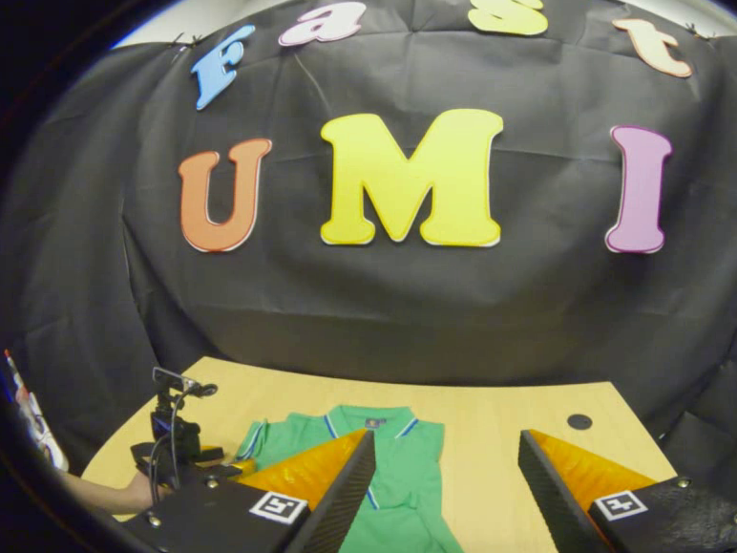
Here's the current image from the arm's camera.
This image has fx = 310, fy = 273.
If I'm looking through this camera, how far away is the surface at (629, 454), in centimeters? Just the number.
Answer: 28.9
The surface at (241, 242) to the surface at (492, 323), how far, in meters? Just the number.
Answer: 0.597
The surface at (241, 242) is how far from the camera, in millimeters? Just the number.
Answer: 678
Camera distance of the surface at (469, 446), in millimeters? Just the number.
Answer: 428
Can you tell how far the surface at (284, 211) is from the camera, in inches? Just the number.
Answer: 25.1
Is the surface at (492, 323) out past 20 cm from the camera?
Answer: Yes.
